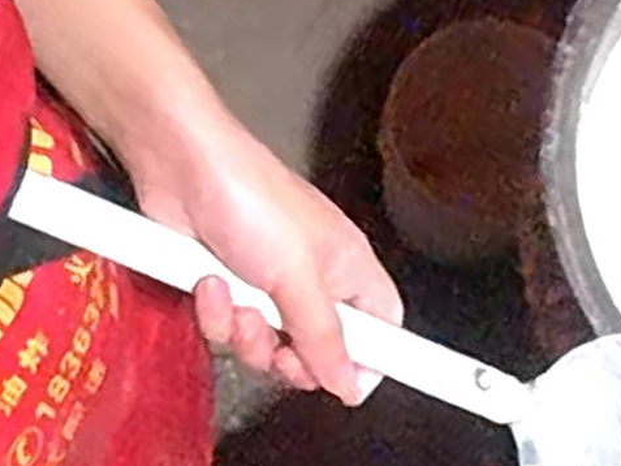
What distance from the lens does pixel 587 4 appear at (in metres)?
0.753

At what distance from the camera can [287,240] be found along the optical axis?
1.198 feet

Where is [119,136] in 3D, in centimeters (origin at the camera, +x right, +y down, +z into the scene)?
(-7.2, -3.6, 37.4)

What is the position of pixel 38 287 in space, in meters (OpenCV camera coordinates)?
(-0.115, 0.023, 0.420)

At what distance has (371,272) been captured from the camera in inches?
16.26

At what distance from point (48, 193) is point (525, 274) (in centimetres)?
94.1

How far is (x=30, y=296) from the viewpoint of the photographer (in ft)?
1.369

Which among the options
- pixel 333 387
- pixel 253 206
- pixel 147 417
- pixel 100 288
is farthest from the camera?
pixel 147 417

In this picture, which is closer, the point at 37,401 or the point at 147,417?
the point at 37,401

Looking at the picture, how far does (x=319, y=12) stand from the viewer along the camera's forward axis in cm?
156.3

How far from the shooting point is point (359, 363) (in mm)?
413

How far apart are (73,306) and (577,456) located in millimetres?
232

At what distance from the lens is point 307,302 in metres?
0.376

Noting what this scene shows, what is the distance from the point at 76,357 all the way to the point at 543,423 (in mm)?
212

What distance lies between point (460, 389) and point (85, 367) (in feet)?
0.577

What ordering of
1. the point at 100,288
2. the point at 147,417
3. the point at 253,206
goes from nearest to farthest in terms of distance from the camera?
the point at 253,206 → the point at 100,288 → the point at 147,417

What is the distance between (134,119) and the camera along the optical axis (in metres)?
0.368

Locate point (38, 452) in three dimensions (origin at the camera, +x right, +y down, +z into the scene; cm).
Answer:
(-12.2, 9.8, 44.3)

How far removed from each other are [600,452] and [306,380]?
5.43 inches

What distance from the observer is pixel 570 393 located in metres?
0.436

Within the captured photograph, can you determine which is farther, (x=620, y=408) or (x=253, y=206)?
(x=620, y=408)

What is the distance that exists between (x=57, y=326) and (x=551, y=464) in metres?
0.224

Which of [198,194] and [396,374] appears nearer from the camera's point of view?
[198,194]
